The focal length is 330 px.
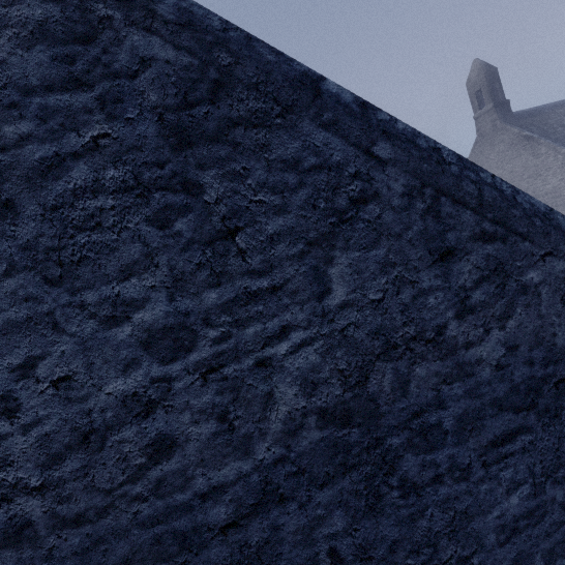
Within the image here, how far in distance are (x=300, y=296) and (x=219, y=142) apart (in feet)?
2.68

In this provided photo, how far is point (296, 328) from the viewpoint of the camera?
63.0 inches

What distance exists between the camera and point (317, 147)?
1603mm

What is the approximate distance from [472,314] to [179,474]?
1.65 m

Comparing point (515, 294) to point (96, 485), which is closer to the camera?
point (96, 485)

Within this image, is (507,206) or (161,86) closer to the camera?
(161,86)

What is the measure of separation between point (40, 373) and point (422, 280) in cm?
181

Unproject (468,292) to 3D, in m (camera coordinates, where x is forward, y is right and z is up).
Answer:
(1.71, 0.99, -0.05)

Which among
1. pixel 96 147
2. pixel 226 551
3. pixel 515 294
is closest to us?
pixel 96 147

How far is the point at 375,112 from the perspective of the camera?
173 centimetres

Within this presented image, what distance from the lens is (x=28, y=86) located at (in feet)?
4.75

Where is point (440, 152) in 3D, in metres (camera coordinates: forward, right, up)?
(1.76, 0.87, 0.71)

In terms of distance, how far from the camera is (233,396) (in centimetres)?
158

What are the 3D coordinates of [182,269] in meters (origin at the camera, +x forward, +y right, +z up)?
(1.53, -0.45, 0.06)

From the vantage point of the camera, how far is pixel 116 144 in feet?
4.90

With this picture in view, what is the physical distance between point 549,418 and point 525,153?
24461 mm

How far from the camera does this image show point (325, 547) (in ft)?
5.41

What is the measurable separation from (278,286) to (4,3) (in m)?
1.67

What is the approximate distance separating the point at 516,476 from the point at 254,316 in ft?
5.57

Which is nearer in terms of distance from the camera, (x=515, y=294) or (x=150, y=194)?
(x=150, y=194)

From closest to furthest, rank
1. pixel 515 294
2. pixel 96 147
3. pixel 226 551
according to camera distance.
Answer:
pixel 96 147
pixel 226 551
pixel 515 294

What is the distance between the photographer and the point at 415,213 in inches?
65.8

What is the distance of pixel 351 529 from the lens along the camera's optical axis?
167 cm
